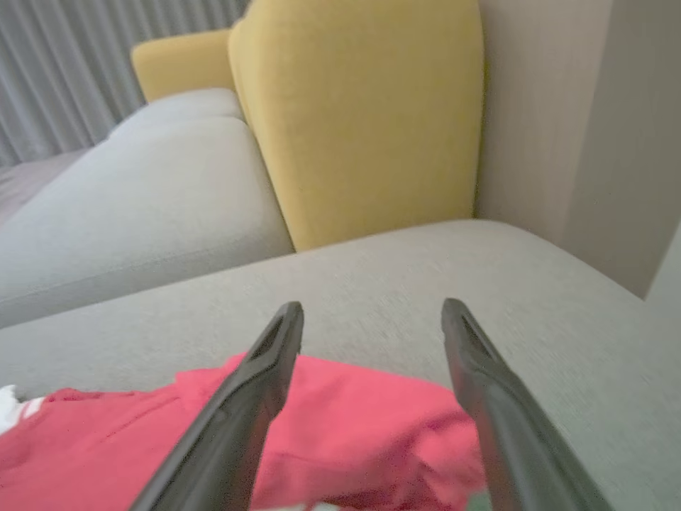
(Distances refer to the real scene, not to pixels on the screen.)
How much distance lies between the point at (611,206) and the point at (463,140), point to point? 22.0 centimeters
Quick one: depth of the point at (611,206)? 44.2 centimeters
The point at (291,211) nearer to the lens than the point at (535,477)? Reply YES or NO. NO
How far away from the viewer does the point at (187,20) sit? 308.2 centimeters
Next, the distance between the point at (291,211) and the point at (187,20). 335.4 centimeters
